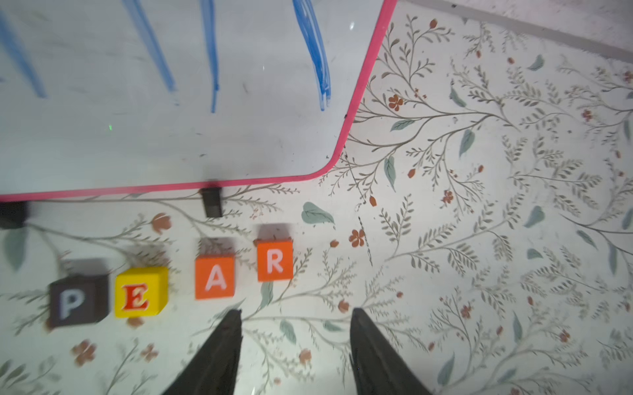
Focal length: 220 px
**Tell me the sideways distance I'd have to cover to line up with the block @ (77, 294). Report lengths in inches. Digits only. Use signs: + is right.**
-6.3

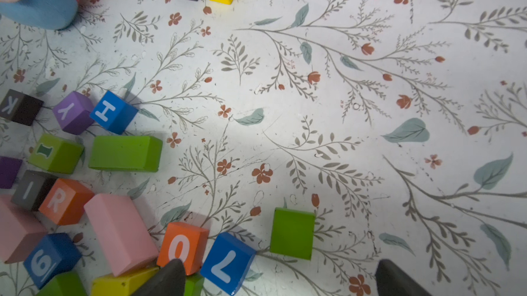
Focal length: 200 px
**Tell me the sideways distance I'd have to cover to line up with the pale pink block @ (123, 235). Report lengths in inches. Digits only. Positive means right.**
-4.7

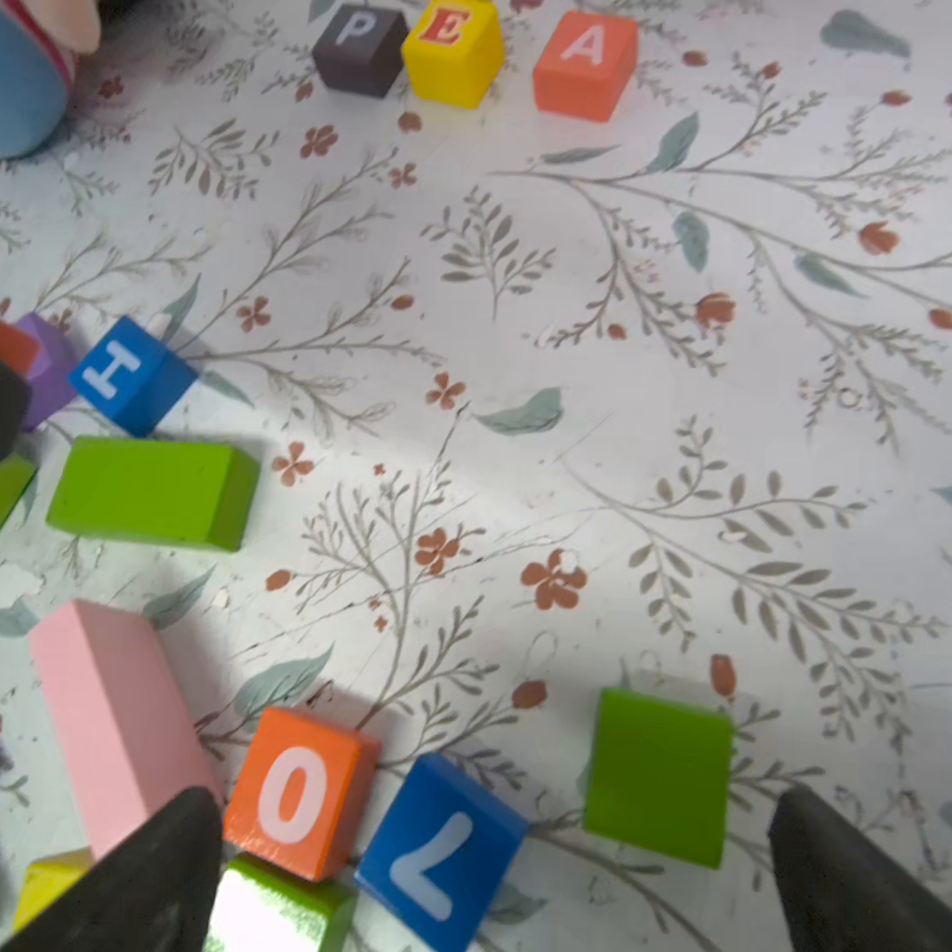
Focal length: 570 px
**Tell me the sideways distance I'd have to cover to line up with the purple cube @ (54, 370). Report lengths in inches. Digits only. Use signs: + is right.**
-6.3

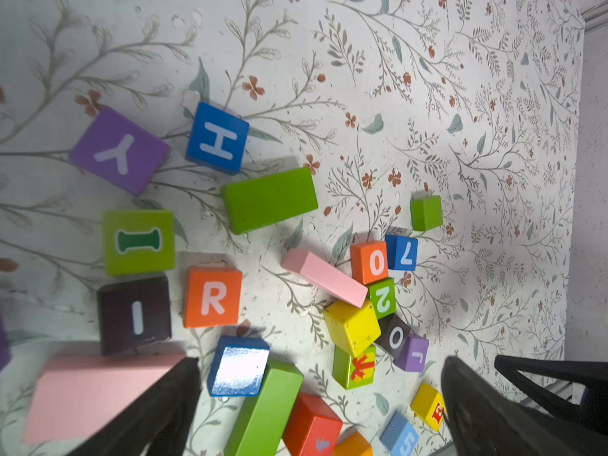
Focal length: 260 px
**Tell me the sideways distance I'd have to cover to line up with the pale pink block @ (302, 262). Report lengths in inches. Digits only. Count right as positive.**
-0.6

